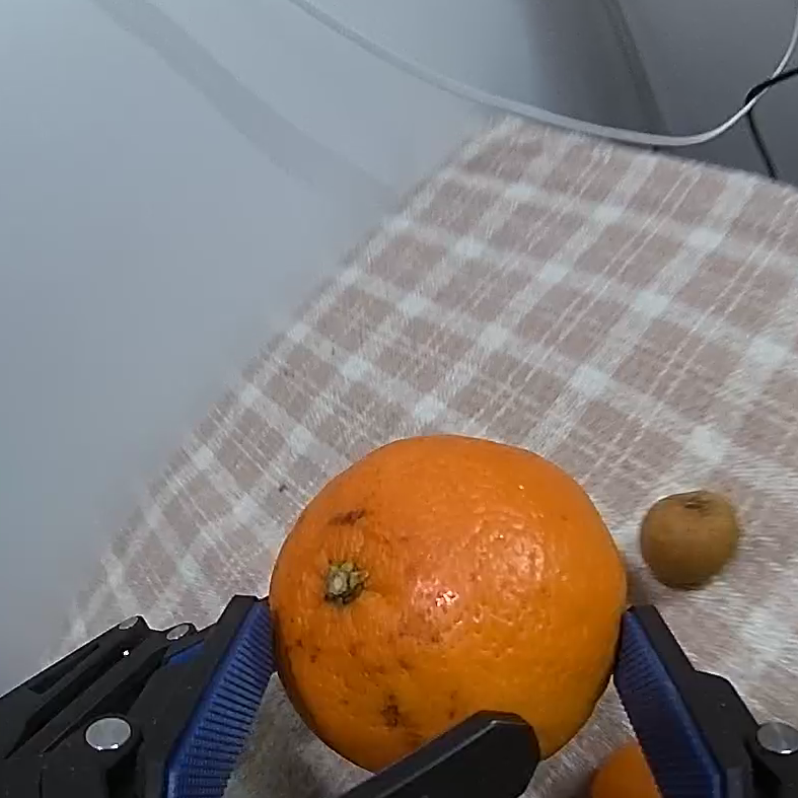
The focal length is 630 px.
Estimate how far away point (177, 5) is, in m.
0.206
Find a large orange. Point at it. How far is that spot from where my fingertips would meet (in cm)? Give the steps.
Where the fingertips would meet: at (442, 624), depth: about 12.9 cm
Large orange: at (450, 578), depth: about 9.7 cm
Forward = object depth - fingertip depth = 9.7 - 12.9 = -3.2 cm
Right of the fingertips: about 0.1 cm
Down from the fingertips: about -1.7 cm
Straight-line distance = sqrt(forward^2 + right^2 + down^2) = sqrt((-3.2)^2 + 0.1^2 + (-1.7)^2) = 3.6 cm
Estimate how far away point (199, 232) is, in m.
0.268
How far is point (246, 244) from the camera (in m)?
0.287
